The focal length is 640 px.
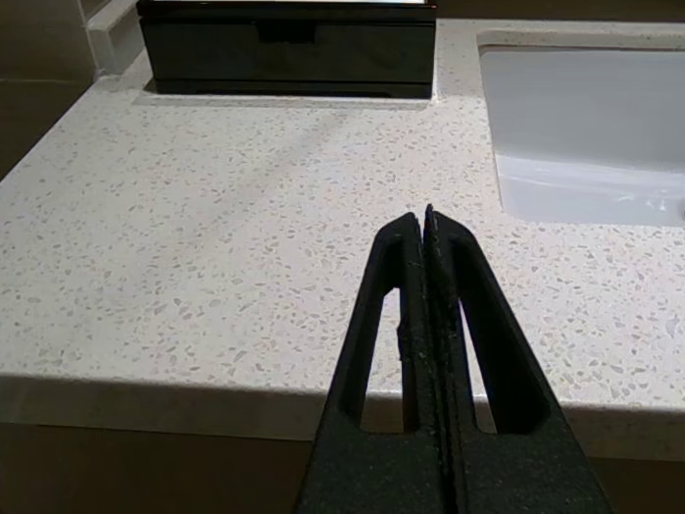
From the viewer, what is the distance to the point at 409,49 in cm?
46.2

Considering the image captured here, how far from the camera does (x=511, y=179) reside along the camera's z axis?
63.0 cm

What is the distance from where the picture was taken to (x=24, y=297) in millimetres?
333

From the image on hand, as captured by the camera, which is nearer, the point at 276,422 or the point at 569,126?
the point at 276,422

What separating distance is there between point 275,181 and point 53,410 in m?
0.182

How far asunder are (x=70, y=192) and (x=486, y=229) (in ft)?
0.841

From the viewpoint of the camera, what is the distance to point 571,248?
341mm

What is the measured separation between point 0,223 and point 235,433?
0.660 feet

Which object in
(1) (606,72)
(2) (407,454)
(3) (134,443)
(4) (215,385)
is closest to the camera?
(2) (407,454)

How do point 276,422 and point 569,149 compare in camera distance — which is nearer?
point 276,422

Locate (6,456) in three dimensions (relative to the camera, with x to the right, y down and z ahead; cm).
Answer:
(-19.4, 11.6, 37.2)

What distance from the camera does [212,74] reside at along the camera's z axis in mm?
489

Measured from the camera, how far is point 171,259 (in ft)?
1.149

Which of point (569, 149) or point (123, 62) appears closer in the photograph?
point (123, 62)

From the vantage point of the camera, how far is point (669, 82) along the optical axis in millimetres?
593

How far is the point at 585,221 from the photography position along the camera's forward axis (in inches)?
23.34

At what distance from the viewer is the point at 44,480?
0.385 meters

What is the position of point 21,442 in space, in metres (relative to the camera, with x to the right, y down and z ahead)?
(-0.178, 0.103, 0.358)

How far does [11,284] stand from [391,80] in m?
0.292

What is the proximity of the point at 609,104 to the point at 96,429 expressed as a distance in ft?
1.751

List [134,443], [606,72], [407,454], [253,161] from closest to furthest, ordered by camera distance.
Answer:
[407,454]
[134,443]
[253,161]
[606,72]

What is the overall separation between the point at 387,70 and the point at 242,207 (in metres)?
0.169

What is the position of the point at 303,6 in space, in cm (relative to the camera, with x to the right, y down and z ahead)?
(-2.7, -17.7, 45.4)
